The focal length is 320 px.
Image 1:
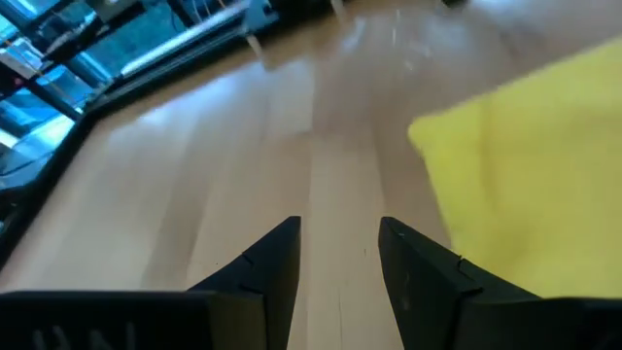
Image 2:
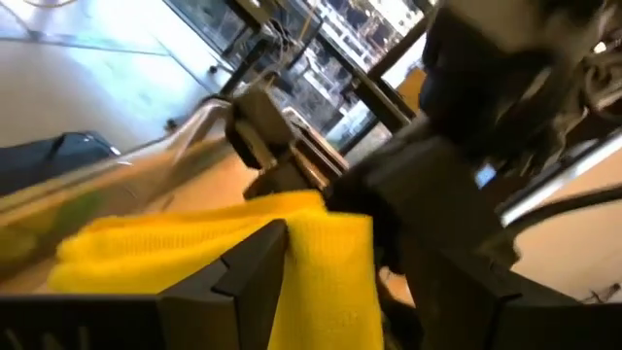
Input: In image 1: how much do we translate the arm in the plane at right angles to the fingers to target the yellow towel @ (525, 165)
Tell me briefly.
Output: Move 87 mm right and 12 mm up.
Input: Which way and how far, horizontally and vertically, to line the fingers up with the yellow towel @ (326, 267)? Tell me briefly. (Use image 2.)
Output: About 6 mm left and 3 mm down.
